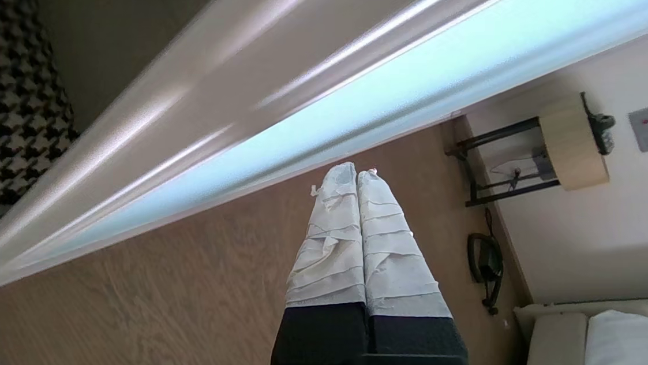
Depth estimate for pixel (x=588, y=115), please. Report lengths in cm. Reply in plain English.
Looking through the camera, pixel (x=588, y=115) is about 159.1 centimeters away.
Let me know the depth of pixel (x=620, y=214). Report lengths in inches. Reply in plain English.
The range from the camera to pixel (x=620, y=214) is 69.8 inches.
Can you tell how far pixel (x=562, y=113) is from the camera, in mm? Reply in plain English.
In camera coordinates, pixel (x=562, y=113) has a depth of 1530 millimeters.
